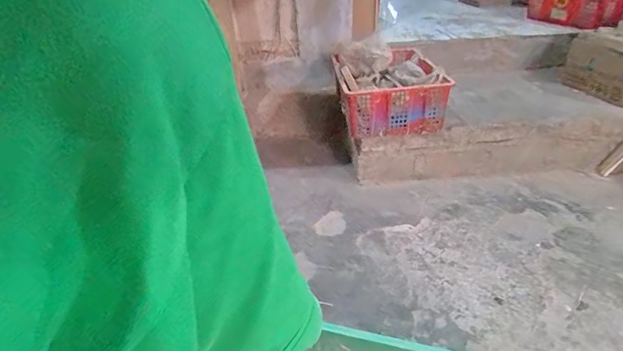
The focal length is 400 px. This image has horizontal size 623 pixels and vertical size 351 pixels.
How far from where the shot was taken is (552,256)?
3.529ft

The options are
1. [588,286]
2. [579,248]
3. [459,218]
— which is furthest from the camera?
[459,218]

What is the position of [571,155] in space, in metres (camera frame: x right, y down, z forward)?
(0.889, -0.069, 1.365)

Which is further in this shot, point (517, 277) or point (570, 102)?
point (570, 102)

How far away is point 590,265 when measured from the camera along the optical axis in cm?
105.5

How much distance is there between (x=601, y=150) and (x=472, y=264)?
2.263ft

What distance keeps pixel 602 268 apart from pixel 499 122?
1.719 ft

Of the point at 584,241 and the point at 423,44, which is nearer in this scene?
the point at 584,241

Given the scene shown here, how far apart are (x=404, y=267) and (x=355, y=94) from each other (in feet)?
1.793

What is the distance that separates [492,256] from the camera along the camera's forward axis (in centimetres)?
108.6

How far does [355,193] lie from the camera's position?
1398mm

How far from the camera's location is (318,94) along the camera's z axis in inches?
71.72

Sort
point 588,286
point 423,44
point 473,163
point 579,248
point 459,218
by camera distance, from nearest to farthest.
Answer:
point 588,286 < point 579,248 < point 459,218 < point 473,163 < point 423,44

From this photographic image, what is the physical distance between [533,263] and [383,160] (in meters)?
0.549

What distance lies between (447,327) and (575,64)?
45.96 inches

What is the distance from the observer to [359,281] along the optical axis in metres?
1.029

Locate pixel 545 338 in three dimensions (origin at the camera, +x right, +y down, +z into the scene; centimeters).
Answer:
(51.1, 35.6, 87.1)

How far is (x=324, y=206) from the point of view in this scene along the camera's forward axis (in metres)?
1.366

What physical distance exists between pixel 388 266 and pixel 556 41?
3.936ft

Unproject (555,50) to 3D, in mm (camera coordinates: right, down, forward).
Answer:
(944, -481, 1541)

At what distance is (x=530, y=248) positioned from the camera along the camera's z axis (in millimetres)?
1104

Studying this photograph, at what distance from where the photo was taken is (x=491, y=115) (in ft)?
4.466
